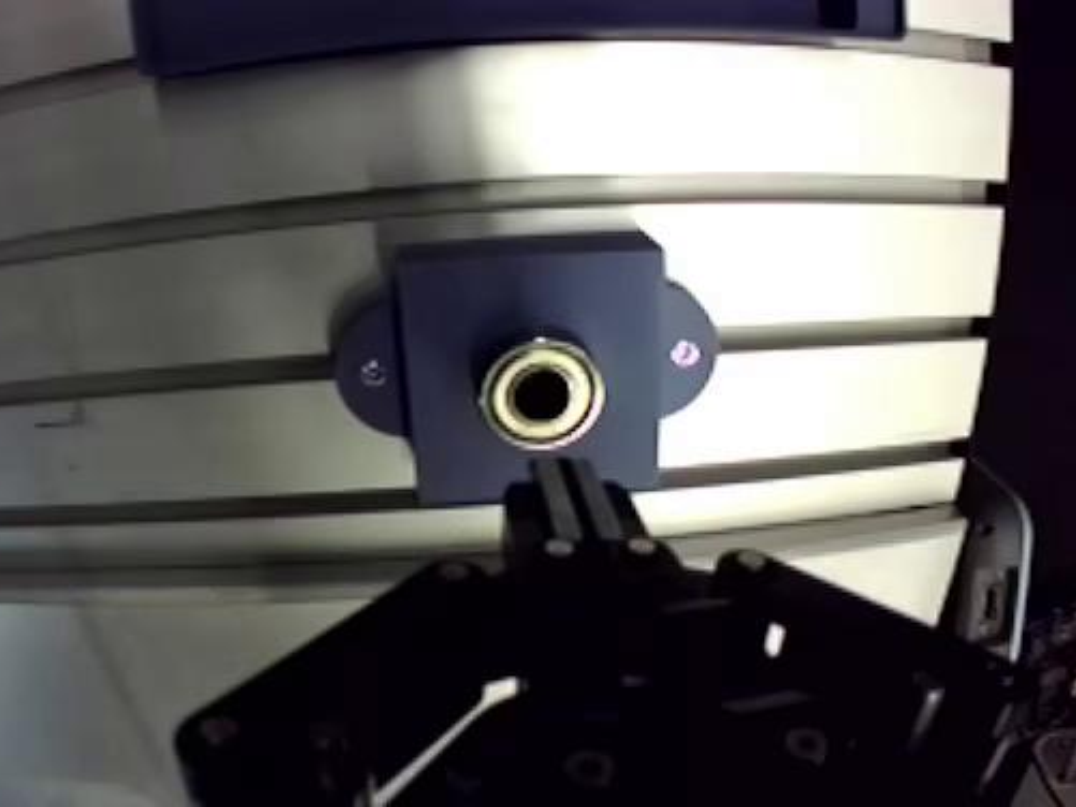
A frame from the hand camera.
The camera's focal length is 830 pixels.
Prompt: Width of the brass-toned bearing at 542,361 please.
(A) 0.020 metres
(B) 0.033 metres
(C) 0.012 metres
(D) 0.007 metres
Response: B

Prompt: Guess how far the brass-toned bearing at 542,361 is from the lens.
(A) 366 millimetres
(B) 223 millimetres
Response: B

